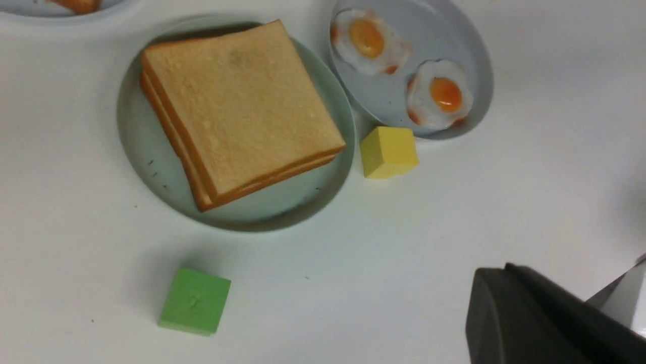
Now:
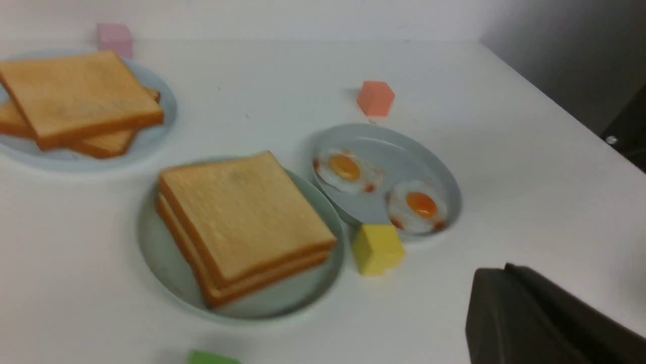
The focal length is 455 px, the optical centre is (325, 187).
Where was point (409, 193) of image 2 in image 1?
[434, 78]
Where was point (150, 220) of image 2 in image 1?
[133, 99]
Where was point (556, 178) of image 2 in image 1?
[600, 66]
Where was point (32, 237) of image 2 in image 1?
out of view
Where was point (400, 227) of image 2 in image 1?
[417, 122]
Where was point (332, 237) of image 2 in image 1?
[341, 143]
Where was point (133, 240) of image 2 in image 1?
[115, 124]
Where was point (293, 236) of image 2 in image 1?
[298, 142]
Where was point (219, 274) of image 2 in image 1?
[212, 186]
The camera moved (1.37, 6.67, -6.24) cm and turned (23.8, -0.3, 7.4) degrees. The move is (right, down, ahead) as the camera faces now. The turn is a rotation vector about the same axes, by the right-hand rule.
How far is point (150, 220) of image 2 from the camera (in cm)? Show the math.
Match in image 1: (133, 99)
Lens distortion: small
With the camera's turn undone = (133, 99) rotated by (-23.8, 0.3, -7.4) degrees = (135, 316)
Shift in y = 316 - 220 = 96 px
Pixels from centre = 316 - 187 = 129 px
Depth = (focal length * move down - pixels from centre * move ahead) / shift = (455 * 6.67 - 129 * (-6.24)) / 96 = (3034.85 - (-804.96)) / 96 = 3839.81 / 96 = 40.0 cm
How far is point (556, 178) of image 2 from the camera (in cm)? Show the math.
Match in image 1: (600, 66)
Lens distortion: small
With the camera's turn undone = (600, 66) rotated by (-23.8, 0.3, -7.4) degrees = (588, 224)
Shift in y = 224 - 178 = 46 px
Pixels from centre = 224 - 187 = 37 px
Depth = (focal length * move down - pixels from centre * move ahead) / shift = (455 * 6.67 - 37 * (-6.24)) / 46 = (3034.85 - (-230.88)) / 46 = 3265.73 / 46 = 71.0 cm
